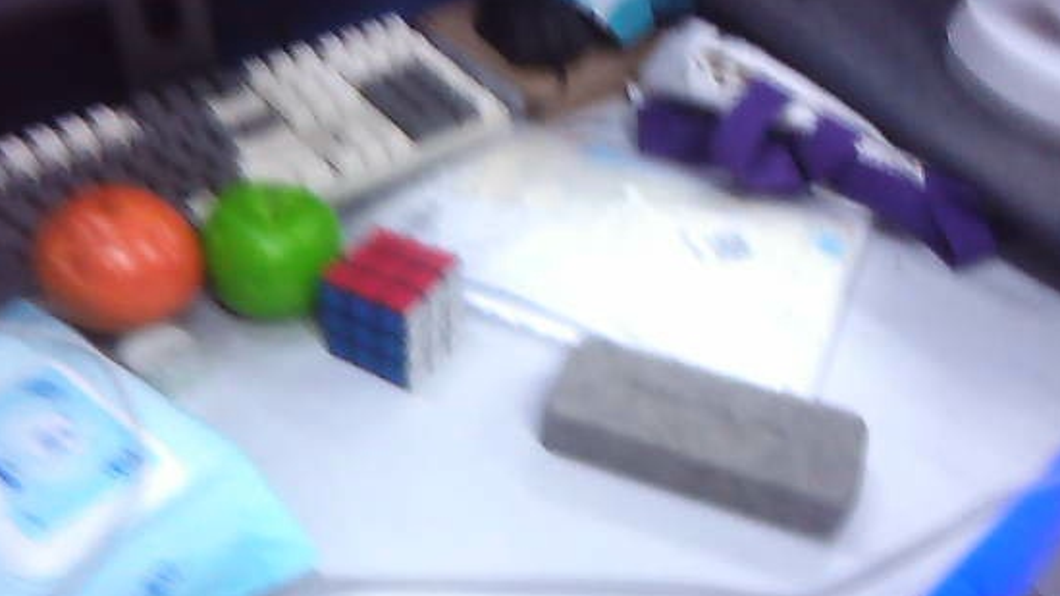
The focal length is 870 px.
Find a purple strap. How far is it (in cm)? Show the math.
Location: (773, 161)
Opposite edges: (655, 98), (986, 221)
Size in the image = √((986 - 655)² + (221 - 98)²) = 353 px
Actual size ≈ 25.4 cm
Distance from the camera = focal length × actual size / size in the image = 870 × 25.4 / 353 = 62.6 cm
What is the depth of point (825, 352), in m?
0.52
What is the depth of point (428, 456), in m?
0.46
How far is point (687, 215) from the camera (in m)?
0.60
